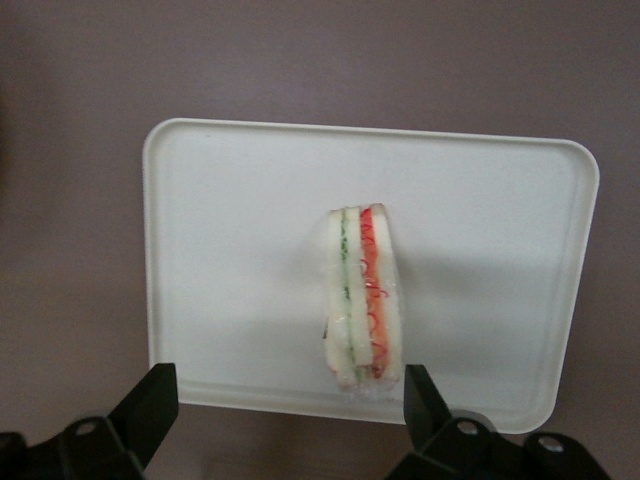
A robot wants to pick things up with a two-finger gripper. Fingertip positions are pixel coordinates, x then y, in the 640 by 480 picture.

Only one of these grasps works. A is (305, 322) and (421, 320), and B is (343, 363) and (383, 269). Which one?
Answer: A

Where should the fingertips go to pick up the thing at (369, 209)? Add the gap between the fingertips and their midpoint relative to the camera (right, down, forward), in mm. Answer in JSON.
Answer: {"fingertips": [[312, 298], [412, 296]], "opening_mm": 74, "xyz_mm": [29, 38, 287]}

